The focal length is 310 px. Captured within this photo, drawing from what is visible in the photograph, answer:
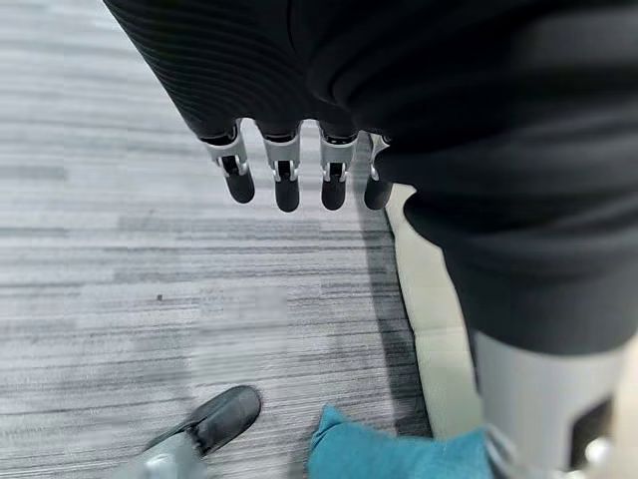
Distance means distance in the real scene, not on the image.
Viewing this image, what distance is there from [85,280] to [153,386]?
0.22 meters

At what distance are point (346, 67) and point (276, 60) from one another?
24 mm

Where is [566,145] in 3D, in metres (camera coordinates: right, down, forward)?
(0.035, -0.016, 0.046)

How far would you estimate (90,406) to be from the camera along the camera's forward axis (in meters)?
0.48

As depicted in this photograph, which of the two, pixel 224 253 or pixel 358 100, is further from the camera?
pixel 224 253

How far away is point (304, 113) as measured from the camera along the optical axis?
0.327 feet

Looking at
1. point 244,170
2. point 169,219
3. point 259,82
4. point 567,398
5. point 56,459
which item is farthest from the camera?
point 169,219

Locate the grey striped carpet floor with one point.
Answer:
[120,260]

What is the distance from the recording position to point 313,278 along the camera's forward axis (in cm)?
63.9

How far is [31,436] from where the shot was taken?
0.45 metres

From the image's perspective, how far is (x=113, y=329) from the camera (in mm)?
524

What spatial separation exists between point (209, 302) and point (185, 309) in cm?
4.1

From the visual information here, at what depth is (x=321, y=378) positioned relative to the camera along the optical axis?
566 mm

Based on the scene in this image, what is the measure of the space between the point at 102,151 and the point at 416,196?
2.552 ft

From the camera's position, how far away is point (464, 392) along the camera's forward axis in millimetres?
475

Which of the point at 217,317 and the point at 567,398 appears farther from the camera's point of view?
the point at 217,317

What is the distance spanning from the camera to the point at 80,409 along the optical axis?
1.556 feet

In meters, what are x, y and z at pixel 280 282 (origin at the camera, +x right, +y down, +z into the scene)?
(-0.090, 0.050, 0.620)
